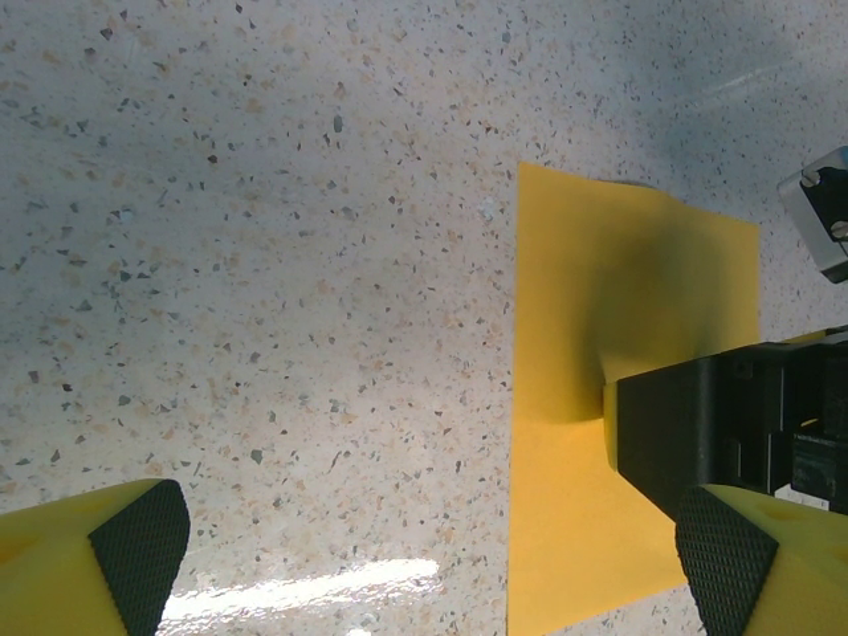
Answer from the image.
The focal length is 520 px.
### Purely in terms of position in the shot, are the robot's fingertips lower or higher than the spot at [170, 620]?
In the shot, the robot's fingertips appear higher than the spot at [170, 620].

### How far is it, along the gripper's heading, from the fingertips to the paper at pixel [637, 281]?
Around 0.159m forward.

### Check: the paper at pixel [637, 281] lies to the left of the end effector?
no

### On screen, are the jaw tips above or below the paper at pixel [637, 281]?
In the frame, the jaw tips are below the paper at pixel [637, 281].

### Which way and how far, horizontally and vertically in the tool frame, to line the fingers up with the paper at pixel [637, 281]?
Shift 0.097m right and 0.023m down.

